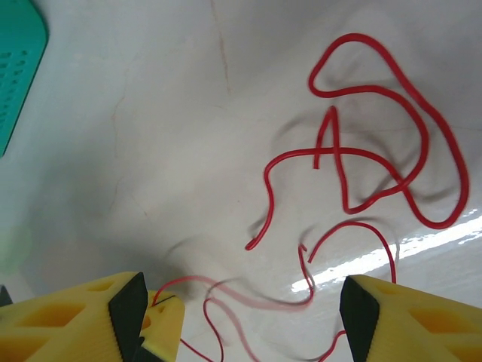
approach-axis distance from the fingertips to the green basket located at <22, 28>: 15.7 cm.
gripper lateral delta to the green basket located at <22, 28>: Left 15.2 cm.
